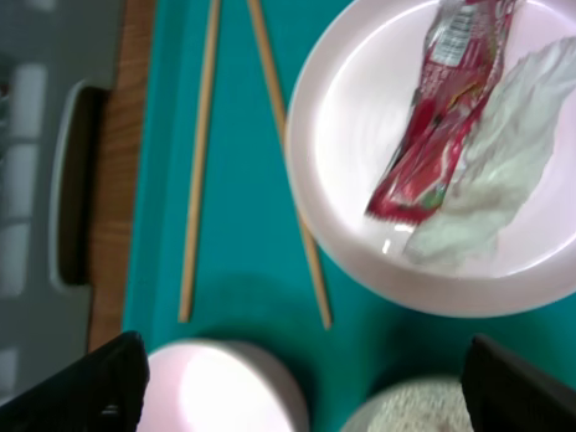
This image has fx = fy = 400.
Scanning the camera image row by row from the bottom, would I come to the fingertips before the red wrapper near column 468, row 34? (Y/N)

Y.

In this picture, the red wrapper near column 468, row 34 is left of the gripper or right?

Right, judging by the image.

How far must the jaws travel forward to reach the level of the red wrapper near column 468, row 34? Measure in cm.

Looks like 15.3 cm.

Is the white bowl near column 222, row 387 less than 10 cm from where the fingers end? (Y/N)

N.

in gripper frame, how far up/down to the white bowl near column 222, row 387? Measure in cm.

Go 12.7 cm down.

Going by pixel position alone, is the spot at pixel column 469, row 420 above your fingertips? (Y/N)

N.

